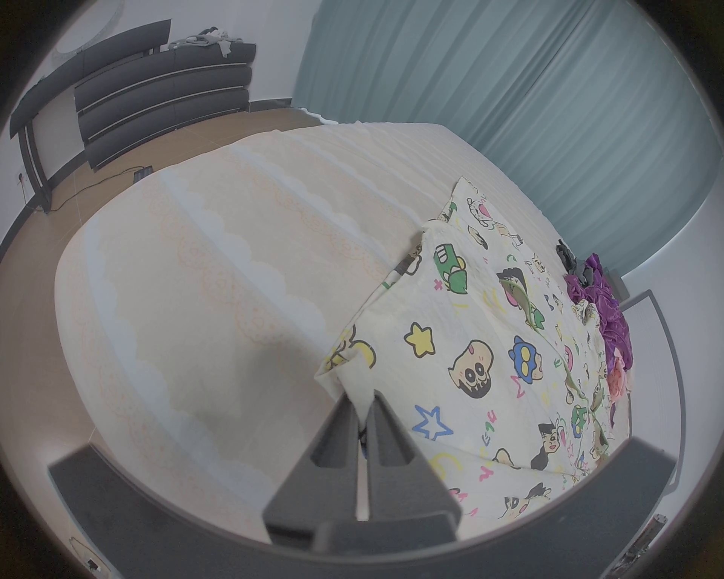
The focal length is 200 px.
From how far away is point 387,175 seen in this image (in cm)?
22.4

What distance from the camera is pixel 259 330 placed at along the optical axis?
86 mm

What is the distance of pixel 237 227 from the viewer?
109 millimetres

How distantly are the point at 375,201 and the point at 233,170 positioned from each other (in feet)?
0.437

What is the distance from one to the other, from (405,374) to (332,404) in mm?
42

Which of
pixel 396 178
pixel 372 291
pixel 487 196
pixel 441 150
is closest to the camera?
pixel 372 291

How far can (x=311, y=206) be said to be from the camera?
0.473ft

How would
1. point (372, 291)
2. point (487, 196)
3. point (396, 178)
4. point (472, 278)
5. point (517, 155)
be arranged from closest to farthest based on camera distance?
point (372, 291) < point (472, 278) < point (396, 178) < point (487, 196) < point (517, 155)

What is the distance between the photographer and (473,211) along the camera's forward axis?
0.258 meters

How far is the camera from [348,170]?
0.196 m

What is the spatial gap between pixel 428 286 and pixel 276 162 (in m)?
0.178

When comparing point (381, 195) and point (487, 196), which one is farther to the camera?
point (487, 196)

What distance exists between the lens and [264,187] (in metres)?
0.136

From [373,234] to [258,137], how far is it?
0.188m

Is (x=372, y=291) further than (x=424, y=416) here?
Yes

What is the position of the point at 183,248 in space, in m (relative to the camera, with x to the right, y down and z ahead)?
(-0.102, -0.023, 0.087)

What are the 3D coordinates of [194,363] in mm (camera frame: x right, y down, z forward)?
(-72, 32, 66)

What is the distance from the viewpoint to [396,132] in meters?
0.377

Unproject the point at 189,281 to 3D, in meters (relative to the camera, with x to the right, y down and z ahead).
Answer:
(-0.088, -0.004, 0.081)

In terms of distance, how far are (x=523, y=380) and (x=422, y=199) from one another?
224mm

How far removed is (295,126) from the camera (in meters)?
1.186

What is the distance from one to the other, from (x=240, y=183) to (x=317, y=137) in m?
0.159

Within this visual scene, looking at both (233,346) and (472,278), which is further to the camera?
(472,278)
